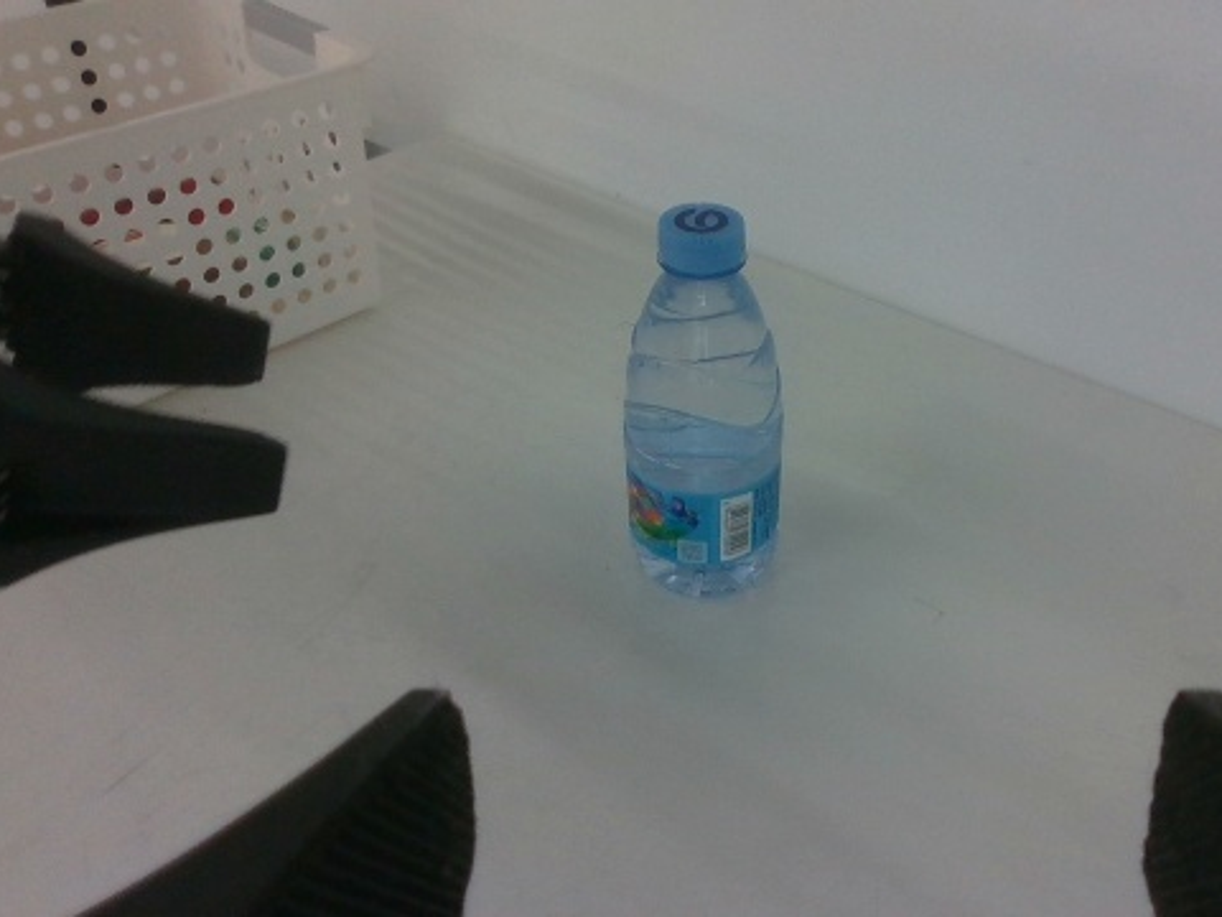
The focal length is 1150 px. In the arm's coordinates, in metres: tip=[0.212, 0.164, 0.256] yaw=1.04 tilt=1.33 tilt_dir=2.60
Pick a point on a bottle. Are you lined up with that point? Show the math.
Bottle: pixel (703, 378)
Spot straight below the gripper: below the image
Error right in the image ≈ -0.024 m
Error up in the image ≈ 0.288 m
Image right, in the arm's axes = (cos(yaw), sin(yaw)) = (cos(1.04), sin(1.04)) = (0.506, 0.862)
Image up, in the arm's axes = (-sin(yaw), cos(yaw)) = (-0.862, 0.506)
Move = error right · image right + error up · image up = -0.024 · (0.506, 0.862) + 0.288 · (-0.862, 0.506) = (-0.260, 0.125) m
Goal = tip + move = (0.212, 0.164) + (-0.260, 0.125) = (-0.048, 0.289) m
Distance to move = √((-0.260)² + 0.125²) = 0.288 m
Lined up (within 0.02 m)? 0.288 ≥ 0.02, so no
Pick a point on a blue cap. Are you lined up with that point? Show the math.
Blue cap: pixel (698, 230)
Spot straight below the gripper: below the image
Error right in the image ≈ -0.027 m
Error up in the image ≈ 0.299 m
Image right, in the arm's axes = (cos(yaw), sin(yaw)) = (cos(1.04), sin(1.04)) = (0.506, 0.862)
Image up, in the arm's axes = (-sin(yaw), cos(yaw)) = (-0.862, 0.506)
Move = error right · image right + error up · image up = -0.027 · (0.506, 0.862) + 0.299 · (-0.862, 0.506) = (-0.271, 0.128) m
Goal = tip + move = (0.212, 0.164) + (-0.271, 0.128) = (-0.059, 0.292) m
Distance to move = √((-0.271)² + 0.128²) = 0.300 m
Lined up (within 0.02 m)? 0.300 ≥ 0.02, so no
